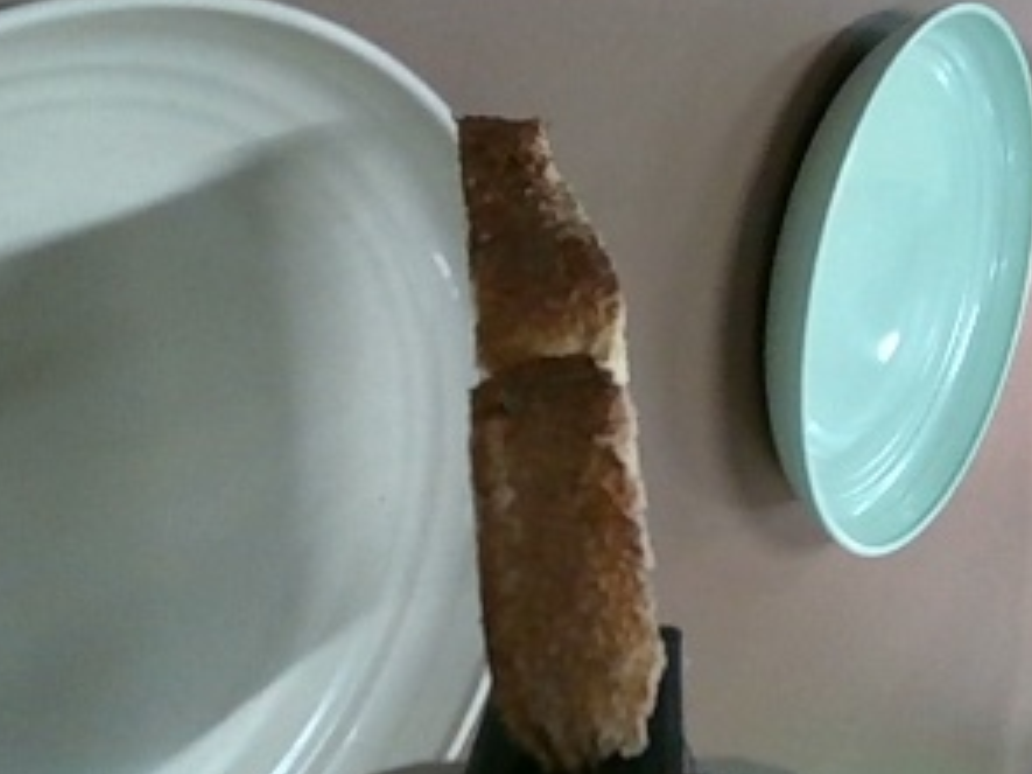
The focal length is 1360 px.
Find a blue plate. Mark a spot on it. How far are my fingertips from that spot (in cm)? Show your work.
Where the fingertips would meet: pixel (597, 706), depth ≈ 16.4 cm
Blue plate: pixel (907, 232), depth ≈ 52.6 cm
Ahead = object depth - fingertip depth = 52.6 - 16.4 = 36.2 cm
Right of the fingertips ≈ 9.8 cm
Down from the fingertips ≈ -4.7 cm
Straight-line distance = sqrt(ahead^2 + right^2 + down^2) = sqrt(36.2^2 + 9.8^2 + (-4.7)^2) = 37.8 cm
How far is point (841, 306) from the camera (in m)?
0.48
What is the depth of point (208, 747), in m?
0.26
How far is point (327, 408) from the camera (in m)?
0.28
